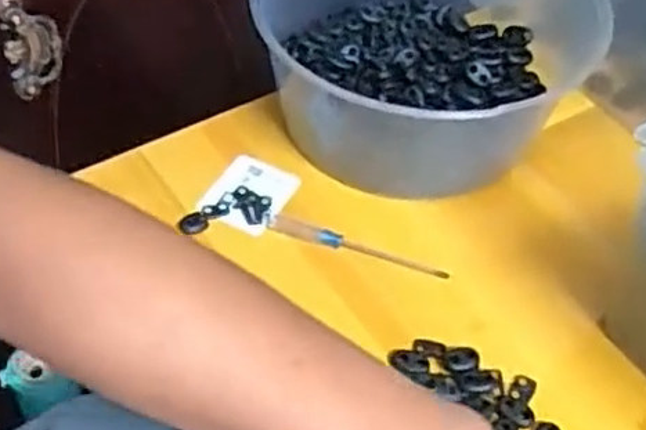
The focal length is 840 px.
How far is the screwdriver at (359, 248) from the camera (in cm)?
53.9
